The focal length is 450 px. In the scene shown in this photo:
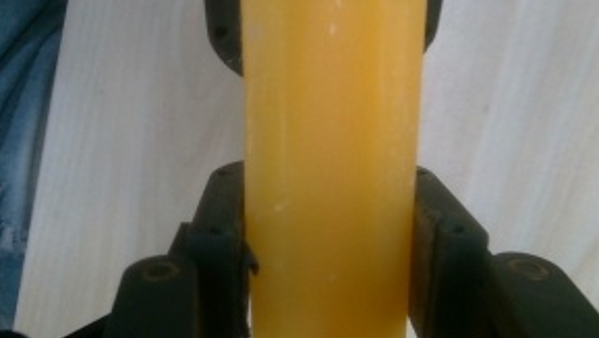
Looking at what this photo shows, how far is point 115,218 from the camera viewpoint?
8.11 inches

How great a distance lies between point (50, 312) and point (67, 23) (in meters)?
0.136

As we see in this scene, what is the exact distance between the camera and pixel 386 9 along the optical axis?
6.6 cm

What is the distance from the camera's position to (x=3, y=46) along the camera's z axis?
19.1 cm

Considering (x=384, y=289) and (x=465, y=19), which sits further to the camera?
(x=465, y=19)

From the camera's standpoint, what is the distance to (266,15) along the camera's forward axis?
6.6 centimetres

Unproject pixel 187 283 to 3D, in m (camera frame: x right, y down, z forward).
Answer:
(-0.016, 0.016, 0.064)

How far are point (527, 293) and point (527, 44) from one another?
0.578ft

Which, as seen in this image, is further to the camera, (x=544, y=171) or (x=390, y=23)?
(x=544, y=171)

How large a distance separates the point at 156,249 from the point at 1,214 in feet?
0.231

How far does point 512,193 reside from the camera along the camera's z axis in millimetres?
220

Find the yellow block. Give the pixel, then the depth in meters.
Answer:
[330,166], 0.069 meters

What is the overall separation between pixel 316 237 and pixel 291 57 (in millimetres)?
28

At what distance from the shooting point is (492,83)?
8.22 inches

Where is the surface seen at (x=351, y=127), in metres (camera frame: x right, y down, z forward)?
(0.008, -0.006, 0.069)

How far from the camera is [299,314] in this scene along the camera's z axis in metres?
0.075

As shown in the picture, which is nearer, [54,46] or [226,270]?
[226,270]

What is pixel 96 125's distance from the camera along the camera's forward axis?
19.5 cm
